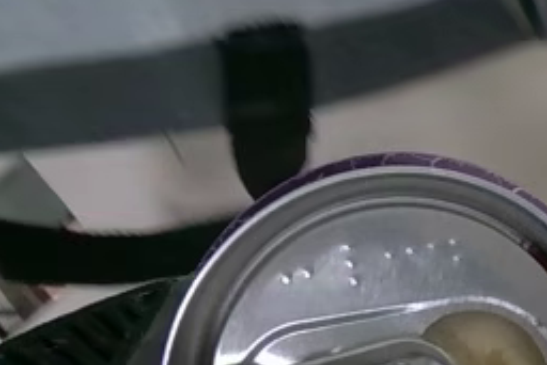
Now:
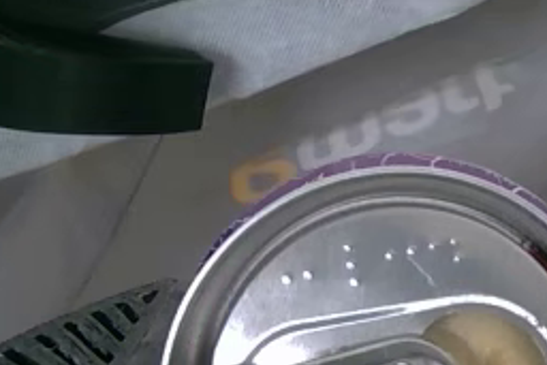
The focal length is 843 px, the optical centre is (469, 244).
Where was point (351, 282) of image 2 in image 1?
moved
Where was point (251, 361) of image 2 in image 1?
moved
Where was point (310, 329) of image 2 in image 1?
moved
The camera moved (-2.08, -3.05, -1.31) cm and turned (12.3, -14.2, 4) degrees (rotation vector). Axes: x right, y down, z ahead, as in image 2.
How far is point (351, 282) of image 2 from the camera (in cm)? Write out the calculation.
Same point in image 1: it moved, so can't triangulate
Estimated depth ≈ 9.8 cm
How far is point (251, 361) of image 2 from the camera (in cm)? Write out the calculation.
Same point in image 1: it moved, so can't triangulate
Estimated depth ≈ 9.7 cm
